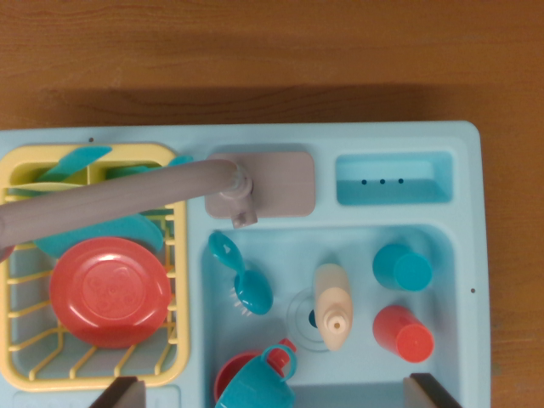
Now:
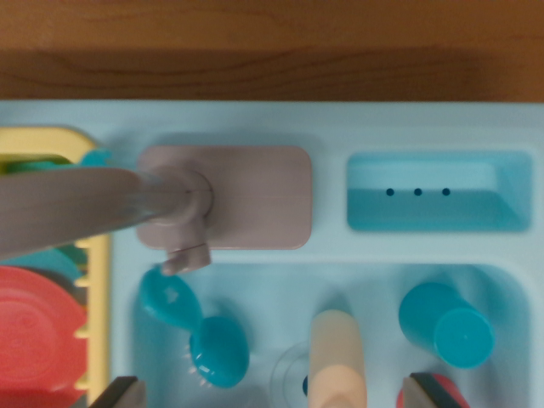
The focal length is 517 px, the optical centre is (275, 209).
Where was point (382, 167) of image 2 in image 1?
[358, 165]
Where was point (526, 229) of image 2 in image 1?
[450, 200]
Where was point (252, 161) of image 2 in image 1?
[277, 162]
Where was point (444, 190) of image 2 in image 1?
[400, 180]
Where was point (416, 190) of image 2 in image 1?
[381, 180]
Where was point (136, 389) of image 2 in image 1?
on the gripper
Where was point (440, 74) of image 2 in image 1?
[397, 101]
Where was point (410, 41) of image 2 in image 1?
[375, 78]
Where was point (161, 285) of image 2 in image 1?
[220, 242]
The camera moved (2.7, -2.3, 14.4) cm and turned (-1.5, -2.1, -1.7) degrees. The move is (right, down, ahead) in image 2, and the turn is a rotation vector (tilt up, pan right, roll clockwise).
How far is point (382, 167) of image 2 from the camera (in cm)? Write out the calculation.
Match in image 1: (358, 165)
Lens distortion: small
With the camera's turn undone = (358, 165) rotated by (1.5, 2.1, 1.7) degrees = (379, 154)
Disparity in y = 154 - 167 = -13 px
Pixels from centre = 154 - 209 = -55 px
Depth = (focal length * move down - pixels from centre * move ahead) / disparity = (517 * (-2.3) - (-55) * 14.4) / (-13) = (-1189.1 - (-792)) / (-13) = -397.1 / (-13) = 30.5 cm
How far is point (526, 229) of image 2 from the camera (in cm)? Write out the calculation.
Match in image 1: (450, 200)
Lens distortion: small
With the camera's turn undone = (450, 200) rotated by (1.5, 2.1, 1.7) degrees = (472, 192)
Disparity in x = 472 - 526 = -54 px
Pixels from centre = 472 - 275 = 197 px
Depth = (focal length * move right - pixels from centre * move ahead) / disparity = (517 * 2.7 - 197 * 14.4) / (-54) = (1395.9 - 2836.8) / (-54) = -1440.9 / (-54) = 26.7 cm
